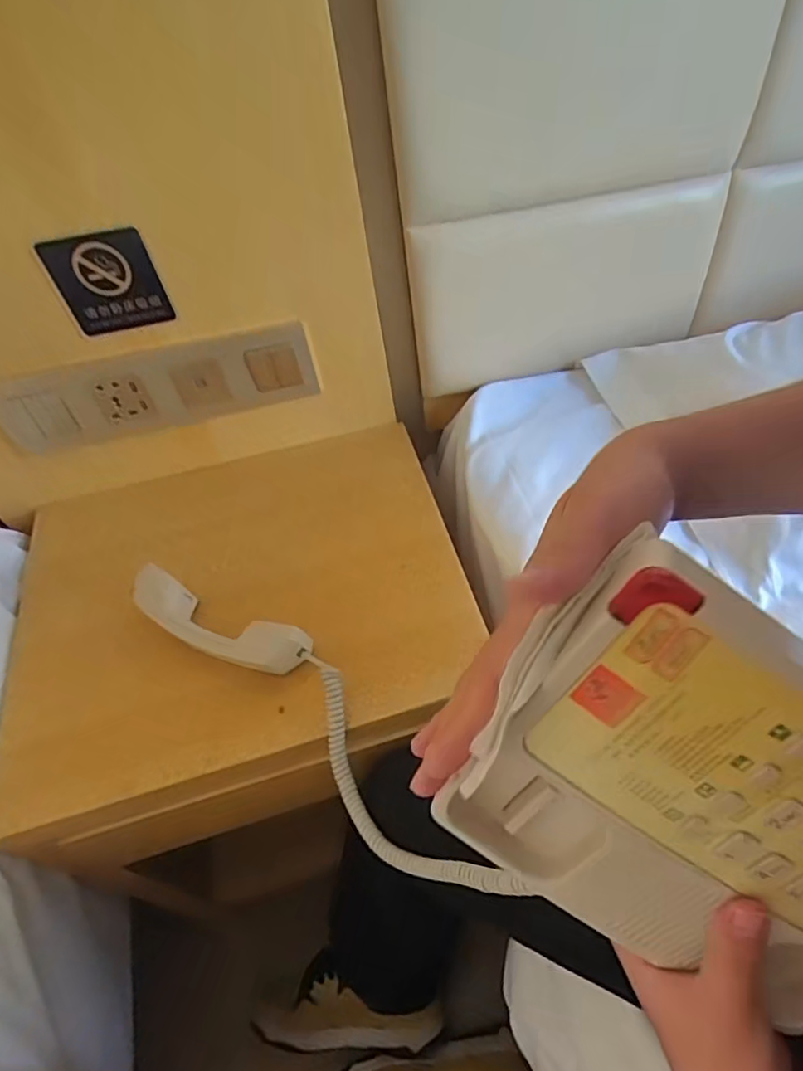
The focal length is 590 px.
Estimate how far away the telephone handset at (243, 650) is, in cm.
60.4
